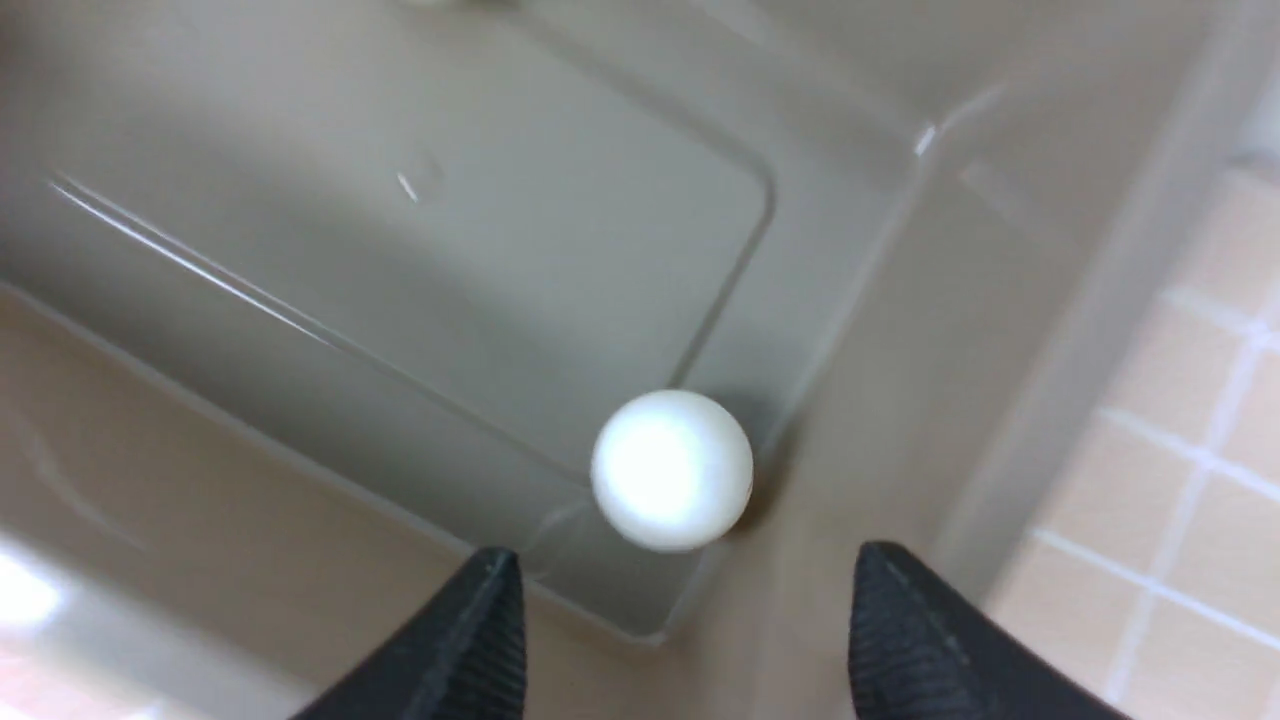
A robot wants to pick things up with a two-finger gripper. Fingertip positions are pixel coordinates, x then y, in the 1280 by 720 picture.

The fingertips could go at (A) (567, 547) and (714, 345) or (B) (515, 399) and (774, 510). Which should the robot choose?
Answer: A

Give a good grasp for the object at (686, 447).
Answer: [[631, 570], [705, 363]]

